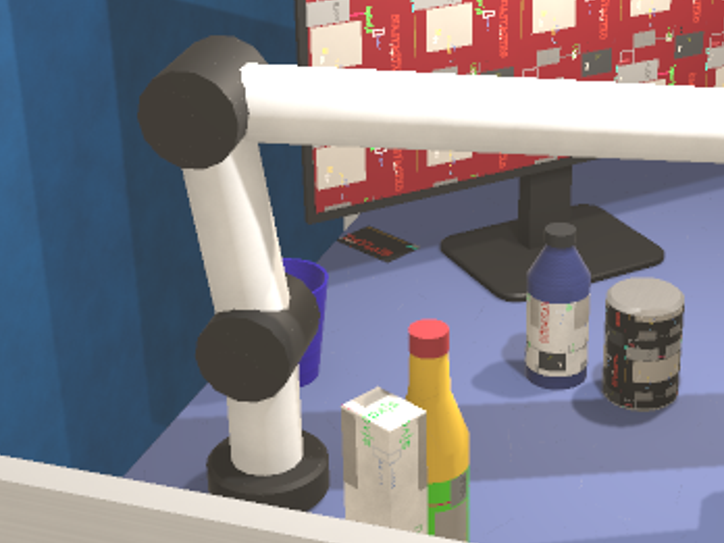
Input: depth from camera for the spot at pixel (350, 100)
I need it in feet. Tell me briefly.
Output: 3.9 feet or so.
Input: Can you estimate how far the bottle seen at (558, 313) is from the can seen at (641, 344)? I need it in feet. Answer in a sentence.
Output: They're about 0.3 feet apart.
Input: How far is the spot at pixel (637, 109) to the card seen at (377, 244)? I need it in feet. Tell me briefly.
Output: ~2.1 feet
